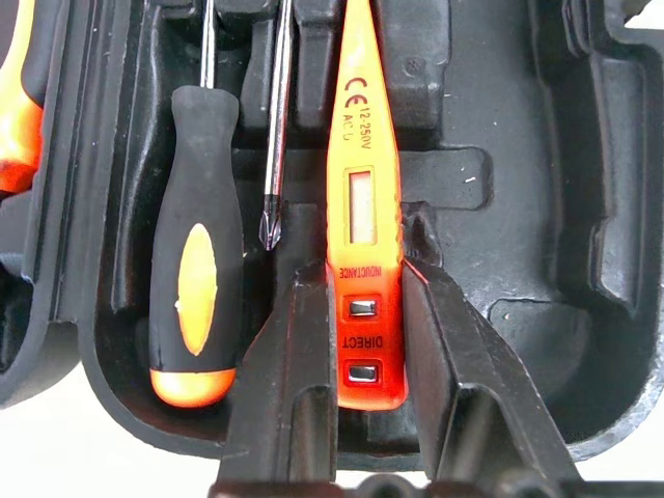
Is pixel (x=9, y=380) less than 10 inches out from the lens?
Yes.

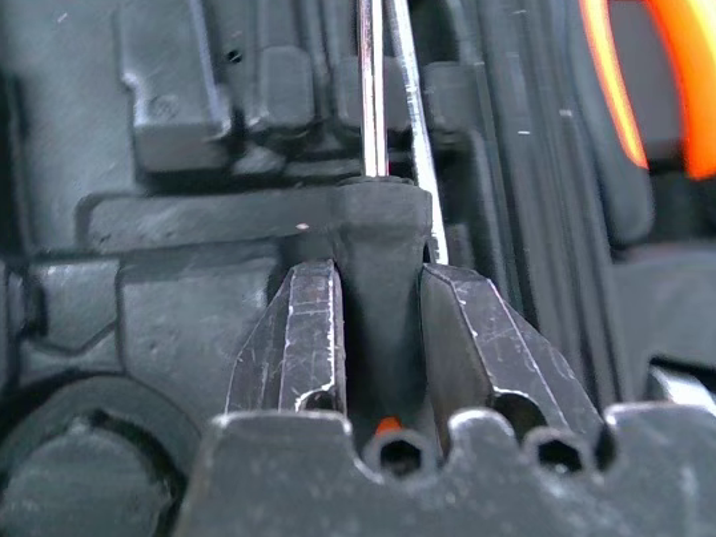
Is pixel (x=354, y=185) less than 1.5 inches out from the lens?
No.

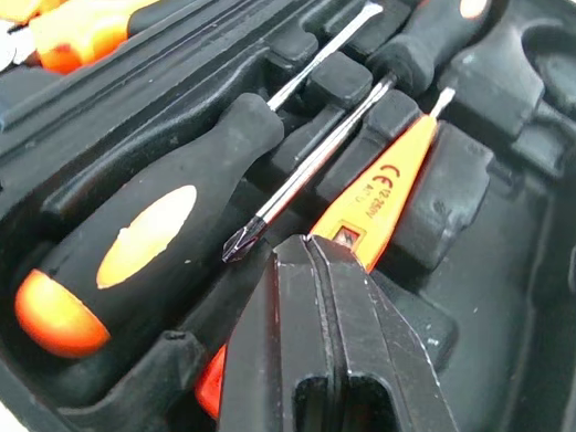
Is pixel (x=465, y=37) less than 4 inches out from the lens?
No.

